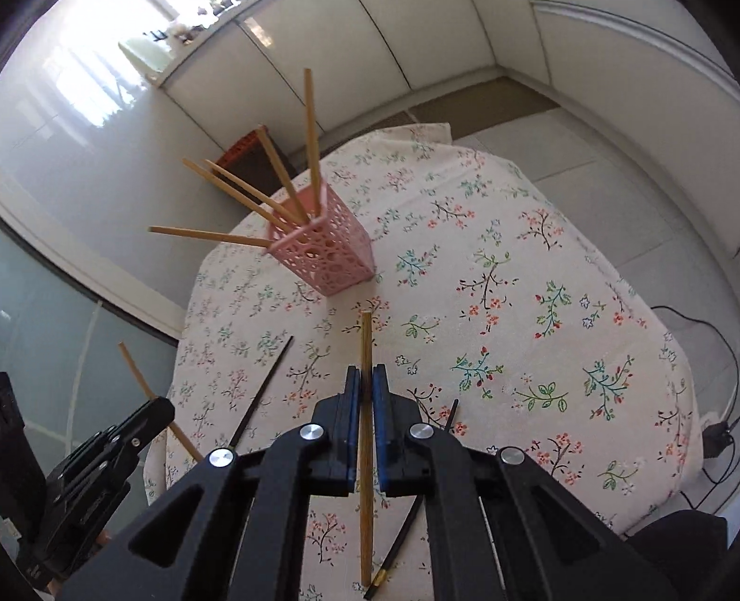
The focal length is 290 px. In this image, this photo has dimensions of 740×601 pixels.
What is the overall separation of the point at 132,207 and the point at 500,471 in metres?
0.881

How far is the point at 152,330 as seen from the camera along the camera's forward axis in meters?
0.448

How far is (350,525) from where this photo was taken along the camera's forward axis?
195 mm

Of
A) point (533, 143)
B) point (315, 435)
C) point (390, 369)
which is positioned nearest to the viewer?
point (315, 435)

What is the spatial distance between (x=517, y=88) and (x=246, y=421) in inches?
52.41

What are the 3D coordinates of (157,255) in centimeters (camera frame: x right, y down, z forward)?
(-56.0, -12.1, 61.2)

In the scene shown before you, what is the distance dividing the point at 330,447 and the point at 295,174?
1139mm

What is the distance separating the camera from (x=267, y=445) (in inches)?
10.74

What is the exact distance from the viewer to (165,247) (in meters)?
0.644

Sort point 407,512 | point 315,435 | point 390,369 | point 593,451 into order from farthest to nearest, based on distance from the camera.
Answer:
1. point 390,369
2. point 407,512
3. point 593,451
4. point 315,435

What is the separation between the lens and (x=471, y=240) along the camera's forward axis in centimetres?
28.1

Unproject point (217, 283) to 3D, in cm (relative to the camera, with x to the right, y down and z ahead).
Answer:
(-28.8, -3.2, 49.5)

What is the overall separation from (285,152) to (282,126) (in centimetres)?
12.9

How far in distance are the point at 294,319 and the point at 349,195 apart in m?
0.204

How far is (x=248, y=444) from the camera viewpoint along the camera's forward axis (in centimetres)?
28.5

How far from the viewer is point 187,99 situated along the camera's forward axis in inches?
30.49

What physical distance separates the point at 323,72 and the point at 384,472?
1.203 m

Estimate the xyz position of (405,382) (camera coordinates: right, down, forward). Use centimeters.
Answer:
(3.0, 7.0, 24.3)

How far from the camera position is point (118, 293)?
38.4 cm

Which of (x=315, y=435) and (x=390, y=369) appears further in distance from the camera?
(x=390, y=369)

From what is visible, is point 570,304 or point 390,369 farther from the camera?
point 390,369

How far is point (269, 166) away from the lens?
0.892 m

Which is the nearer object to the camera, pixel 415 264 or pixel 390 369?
pixel 390 369
